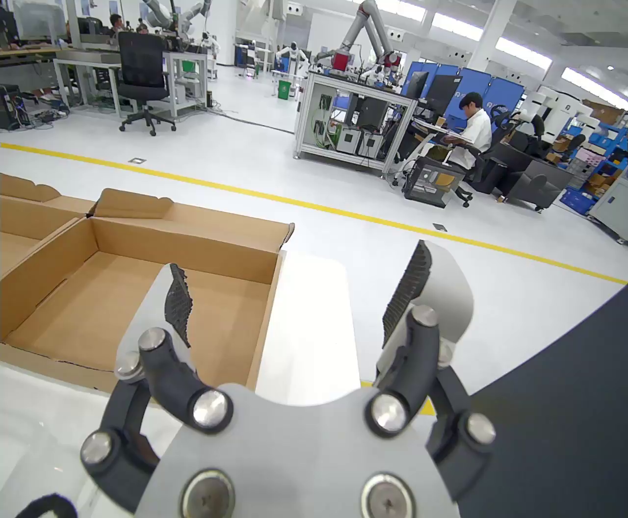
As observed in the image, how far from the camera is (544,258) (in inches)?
89.58

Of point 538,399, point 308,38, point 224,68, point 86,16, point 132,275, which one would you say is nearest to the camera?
point 132,275

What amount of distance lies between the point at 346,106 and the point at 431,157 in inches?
50.91

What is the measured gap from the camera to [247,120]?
3.77 m

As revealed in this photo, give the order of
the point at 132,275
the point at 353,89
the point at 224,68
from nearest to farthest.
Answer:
1. the point at 132,275
2. the point at 353,89
3. the point at 224,68

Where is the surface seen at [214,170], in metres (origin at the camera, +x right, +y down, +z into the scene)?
(-0.846, -0.799, 2.322)

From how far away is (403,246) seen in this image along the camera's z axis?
6.272 feet

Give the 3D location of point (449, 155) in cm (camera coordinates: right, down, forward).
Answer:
(181.6, -116.0, 270.8)

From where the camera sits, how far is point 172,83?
113.52 inches

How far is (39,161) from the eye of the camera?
1.94 meters

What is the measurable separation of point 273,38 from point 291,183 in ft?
17.67

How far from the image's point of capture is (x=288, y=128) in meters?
3.86

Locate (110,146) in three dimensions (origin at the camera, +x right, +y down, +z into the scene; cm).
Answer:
(-194.1, -108.5, 236.0)

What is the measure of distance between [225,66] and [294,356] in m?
7.71

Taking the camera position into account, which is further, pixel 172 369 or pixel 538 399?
pixel 538 399

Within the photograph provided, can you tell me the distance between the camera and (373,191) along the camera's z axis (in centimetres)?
265.9

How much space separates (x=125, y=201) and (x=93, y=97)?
4587 millimetres

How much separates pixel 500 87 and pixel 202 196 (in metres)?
5.59

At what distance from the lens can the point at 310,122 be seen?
9.261 feet

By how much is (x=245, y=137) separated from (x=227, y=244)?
3.35 m

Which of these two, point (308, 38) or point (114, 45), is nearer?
point (114, 45)

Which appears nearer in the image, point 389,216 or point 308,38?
point 389,216

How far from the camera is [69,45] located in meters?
2.89
